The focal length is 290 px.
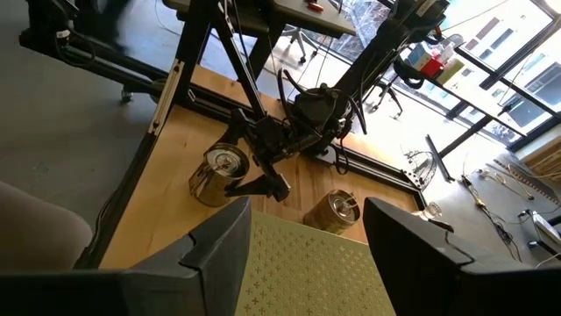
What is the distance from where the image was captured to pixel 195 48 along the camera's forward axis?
0.536 metres

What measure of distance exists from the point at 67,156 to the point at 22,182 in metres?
0.192

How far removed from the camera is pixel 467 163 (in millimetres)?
3432

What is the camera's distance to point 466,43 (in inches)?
138.38

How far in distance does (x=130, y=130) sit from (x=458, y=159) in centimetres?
344.9

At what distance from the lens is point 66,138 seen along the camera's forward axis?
131.5 centimetres

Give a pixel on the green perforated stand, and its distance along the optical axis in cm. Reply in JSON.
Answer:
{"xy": [306, 269], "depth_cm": 34.7}

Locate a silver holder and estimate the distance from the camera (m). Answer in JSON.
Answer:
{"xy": [213, 172], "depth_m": 0.451}

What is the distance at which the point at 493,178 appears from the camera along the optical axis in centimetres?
352.2

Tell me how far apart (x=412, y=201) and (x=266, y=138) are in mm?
575

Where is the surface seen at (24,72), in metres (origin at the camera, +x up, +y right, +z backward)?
(0.431, -1.333, -1.429)

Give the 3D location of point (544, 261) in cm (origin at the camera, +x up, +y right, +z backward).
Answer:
(-100.3, 249.9, -272.6)

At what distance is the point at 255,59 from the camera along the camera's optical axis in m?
1.092

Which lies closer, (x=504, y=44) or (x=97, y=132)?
(x=97, y=132)

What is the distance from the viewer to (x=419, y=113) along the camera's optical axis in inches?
149.09

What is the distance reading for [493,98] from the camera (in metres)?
2.903

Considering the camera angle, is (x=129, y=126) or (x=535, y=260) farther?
(x=535, y=260)

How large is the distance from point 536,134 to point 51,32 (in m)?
5.758

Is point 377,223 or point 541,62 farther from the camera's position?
point 541,62
